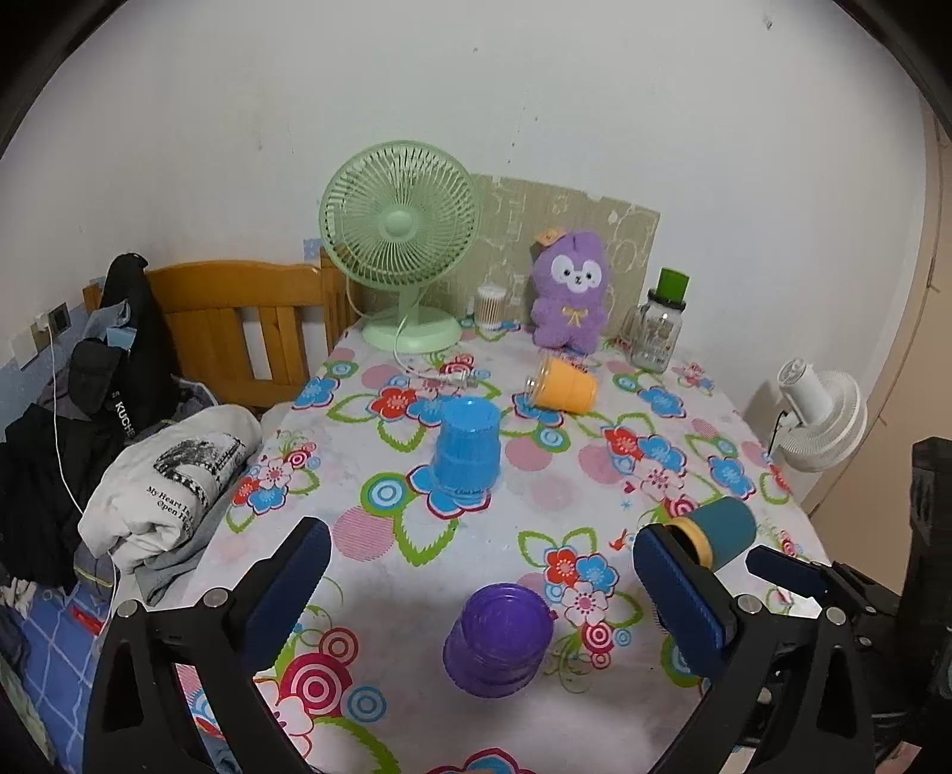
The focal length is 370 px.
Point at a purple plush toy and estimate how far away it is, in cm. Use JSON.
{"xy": [567, 292], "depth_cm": 58.9}
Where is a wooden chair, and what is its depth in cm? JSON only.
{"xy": [237, 321], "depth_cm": 68.4}
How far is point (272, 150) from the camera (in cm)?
48.9
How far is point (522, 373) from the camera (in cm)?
55.7
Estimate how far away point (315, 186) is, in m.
0.55
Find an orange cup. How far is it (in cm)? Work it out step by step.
Position in the image: (563, 387)
Opposite edges: (556, 410), (571, 359)
Size in the image = sqrt((571 - 556)^2 + (410 - 359)^2) = 53 px
True size ≈ 7.0 cm
Distance from the camera = focal length * true size / size in the image = 370 * 7.0 / 53 = 48.9 cm
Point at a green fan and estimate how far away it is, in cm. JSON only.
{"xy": [398, 237], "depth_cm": 42.5}
